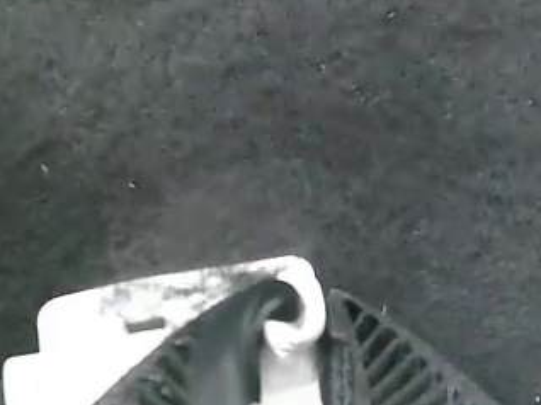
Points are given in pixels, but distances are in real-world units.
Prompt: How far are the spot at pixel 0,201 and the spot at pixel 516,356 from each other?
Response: It's about 4.3 inches.

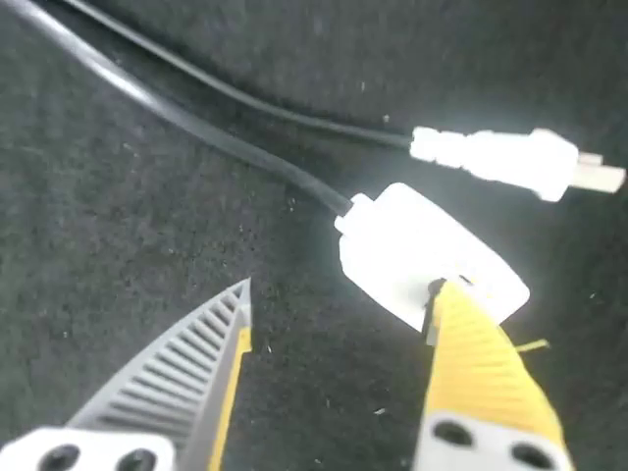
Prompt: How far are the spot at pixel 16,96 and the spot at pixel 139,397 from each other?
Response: It's about 3.3 inches.

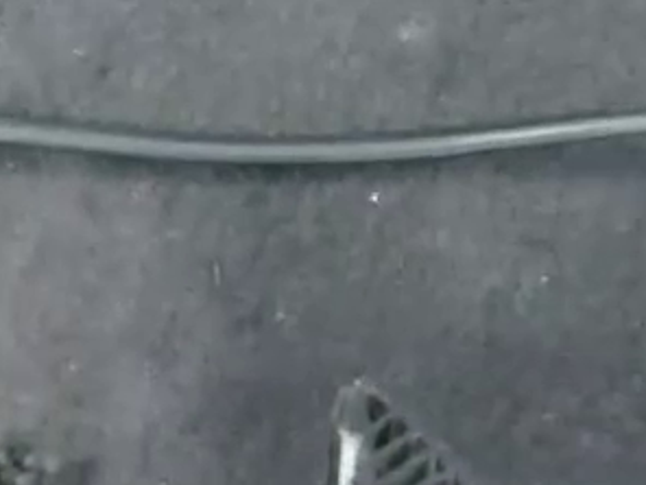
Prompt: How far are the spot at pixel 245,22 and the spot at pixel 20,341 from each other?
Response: It's about 2.4 inches.

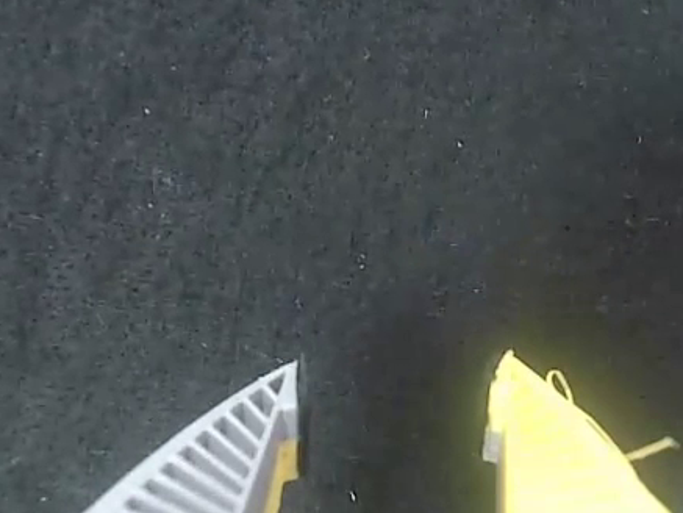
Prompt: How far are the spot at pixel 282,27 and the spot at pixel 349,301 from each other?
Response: It's about 2.5 inches.

